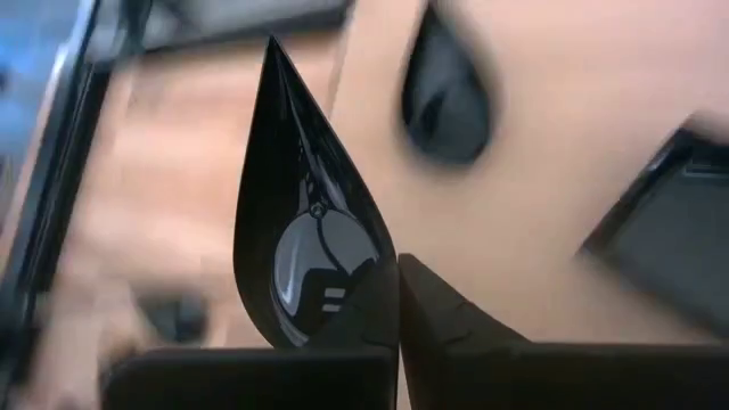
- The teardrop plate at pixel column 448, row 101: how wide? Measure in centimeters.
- Approx. 3.9 centimeters.
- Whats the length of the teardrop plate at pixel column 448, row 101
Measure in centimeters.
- Approx. 7.0 centimeters.
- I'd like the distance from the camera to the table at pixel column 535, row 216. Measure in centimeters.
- Approx. 17.0 centimeters.
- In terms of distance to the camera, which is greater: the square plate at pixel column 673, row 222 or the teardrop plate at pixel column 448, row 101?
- The teardrop plate.
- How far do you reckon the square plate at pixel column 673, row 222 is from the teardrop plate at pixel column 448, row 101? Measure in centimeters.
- Approx. 10.6 centimeters.
